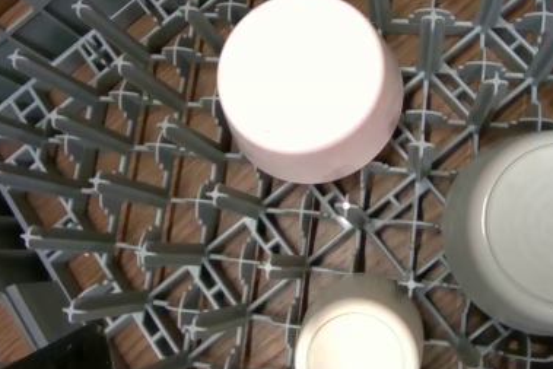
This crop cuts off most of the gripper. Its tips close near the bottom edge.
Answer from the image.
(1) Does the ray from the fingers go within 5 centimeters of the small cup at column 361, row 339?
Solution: no
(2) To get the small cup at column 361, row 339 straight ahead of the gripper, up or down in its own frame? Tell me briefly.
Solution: It's down in the gripper's frame.
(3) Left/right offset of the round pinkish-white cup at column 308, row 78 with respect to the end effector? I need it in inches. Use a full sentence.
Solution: Centering the tool tip on the round pinkish-white cup at column 308, row 78 calls for a sideways translation of 0.7 inches left.
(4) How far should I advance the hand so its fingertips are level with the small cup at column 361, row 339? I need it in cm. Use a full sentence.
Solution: Ignoring sideways offset, the small cup at column 361, row 339 is ahead of the fingertips along the gripper's pointing direction by 9.5 centimeters.
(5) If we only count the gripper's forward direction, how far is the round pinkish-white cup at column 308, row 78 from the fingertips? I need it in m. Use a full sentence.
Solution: Only counting the approach direction, the round pinkish-white cup at column 308, row 78 is forward of the fingertip plane by 0.195 meters.
